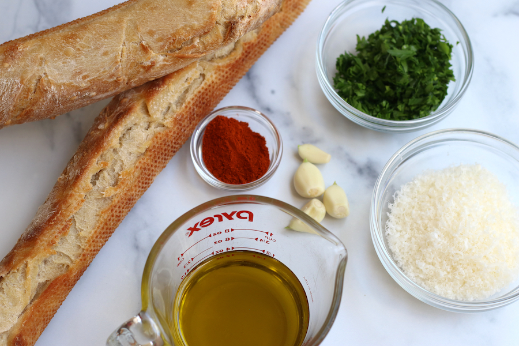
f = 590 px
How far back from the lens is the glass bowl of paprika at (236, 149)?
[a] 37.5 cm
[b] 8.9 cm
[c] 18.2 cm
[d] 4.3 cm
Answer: a
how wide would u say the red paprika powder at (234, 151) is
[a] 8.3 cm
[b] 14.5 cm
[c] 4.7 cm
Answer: c
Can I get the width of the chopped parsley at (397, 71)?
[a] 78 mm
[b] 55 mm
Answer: a
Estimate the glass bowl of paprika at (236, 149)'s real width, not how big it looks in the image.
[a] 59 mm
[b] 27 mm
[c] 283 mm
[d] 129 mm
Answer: a
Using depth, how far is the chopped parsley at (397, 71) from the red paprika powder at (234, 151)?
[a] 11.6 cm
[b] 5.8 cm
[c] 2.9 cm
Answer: a
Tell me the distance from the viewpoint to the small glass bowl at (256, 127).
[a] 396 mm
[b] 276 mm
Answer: a
